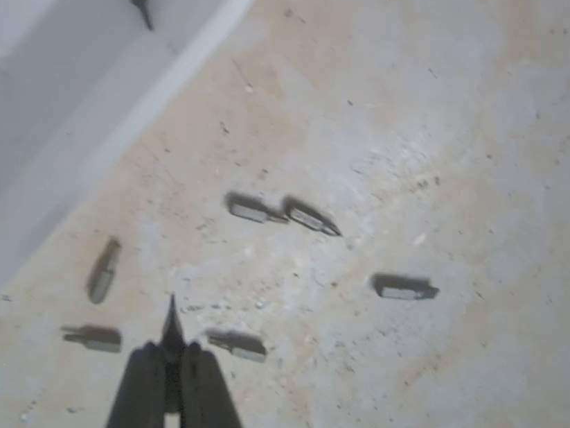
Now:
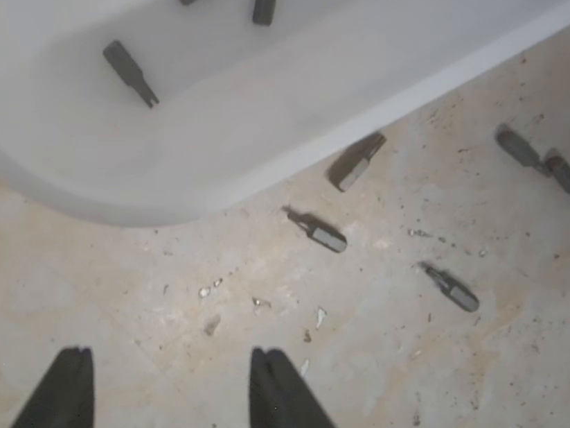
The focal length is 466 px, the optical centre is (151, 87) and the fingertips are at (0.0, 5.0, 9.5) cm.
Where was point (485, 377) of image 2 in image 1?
[310, 408]
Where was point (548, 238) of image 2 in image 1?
[318, 271]
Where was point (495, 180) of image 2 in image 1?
[243, 241]
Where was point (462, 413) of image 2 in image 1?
out of view
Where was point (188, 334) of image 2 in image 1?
out of view
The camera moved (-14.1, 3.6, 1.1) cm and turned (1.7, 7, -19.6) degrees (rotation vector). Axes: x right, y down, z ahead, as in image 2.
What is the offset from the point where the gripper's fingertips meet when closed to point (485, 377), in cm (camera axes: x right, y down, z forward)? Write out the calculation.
Match in image 1: (310, 408)
Lens distortion: small
Without the rotation = (310, 408) rotated by (-1.7, -7, 19.6) degrees = (135, 448)
Parallax in x = 135 - 485 = -350 px
Pixels from centre = 135 - 151 = -16 px
Depth = (focal length * move right - pixels from centre * move ahead) / parallax = (466 * (-14.1) - (-16) * 1.1) / (-350) = (-6570.6 - (-17.6)) / (-350) = -6553 / (-350) = 18.7 cm
Right of the camera ~ 13.4 cm
Down from the camera ~ 10.9 cm
Offset = (right, down, depth) - fingertips = (13.4, 10.9, 18.7) - (0.0, 5.0, 9.5) = (13.4, 5.9, 9.2) cm
Between the fingers? no
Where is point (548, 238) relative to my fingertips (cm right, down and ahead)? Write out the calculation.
Match in image 1: (318, 271)
Lens distortion: small
Without the rotation = (318, 271) rotated by (-1.7, -7, 19.6) degrees = (187, 317)
Parallax in x = 187 - 548 = -361 px
Pixels from centre = 187 - 151 = 36 px
Depth = (focal length * move right - pixels from centre * move ahead) / parallax = (466 * (-14.1) - 36 * 1.1) / (-361) = (-6570.6 - 39.6) / (-361) = -6610.2 / (-361) = 18.3 cm
Right of the camera ~ 15.6 cm
Down from the camera ~ 5.5 cm
Offset = (right, down, depth) - fingertips = (15.6, 5.5, 18.3) - (0.0, 5.0, 9.5) = (15.6, 0.5, 8.8) cm
Between the fingers? no
